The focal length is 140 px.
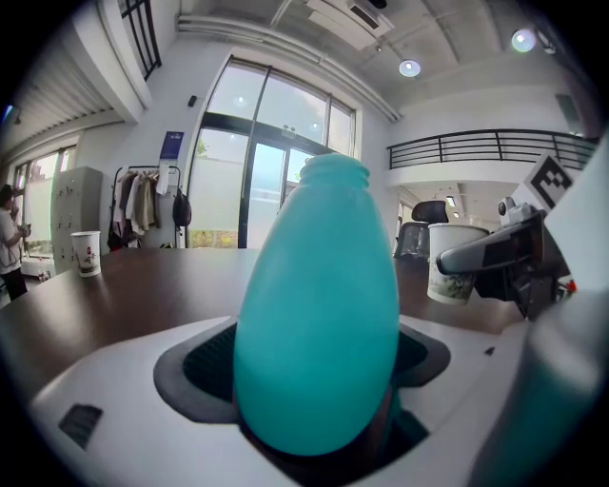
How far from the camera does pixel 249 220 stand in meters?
2.420

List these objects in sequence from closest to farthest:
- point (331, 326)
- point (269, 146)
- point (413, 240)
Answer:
1. point (331, 326)
2. point (413, 240)
3. point (269, 146)

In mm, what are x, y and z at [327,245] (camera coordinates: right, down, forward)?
(10, 1, 68)

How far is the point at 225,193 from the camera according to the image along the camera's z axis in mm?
2128

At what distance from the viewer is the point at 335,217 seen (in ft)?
0.232

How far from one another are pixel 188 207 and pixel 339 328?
2.098m

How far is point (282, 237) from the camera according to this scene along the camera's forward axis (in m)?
0.074

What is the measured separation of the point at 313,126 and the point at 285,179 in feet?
4.746

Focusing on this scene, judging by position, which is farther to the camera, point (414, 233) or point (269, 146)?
point (269, 146)

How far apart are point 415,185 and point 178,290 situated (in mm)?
4755

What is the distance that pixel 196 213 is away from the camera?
6.430ft

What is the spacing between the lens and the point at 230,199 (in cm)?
219.5

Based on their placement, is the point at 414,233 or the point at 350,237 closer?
the point at 350,237

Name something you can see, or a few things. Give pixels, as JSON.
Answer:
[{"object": "container", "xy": [319, 314]}]

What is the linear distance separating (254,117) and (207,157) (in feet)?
3.673

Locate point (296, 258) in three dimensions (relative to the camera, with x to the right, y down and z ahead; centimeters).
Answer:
(-0.5, 0.7, 6.8)

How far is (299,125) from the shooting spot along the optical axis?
245.3cm

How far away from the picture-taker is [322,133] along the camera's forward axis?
2.738 m
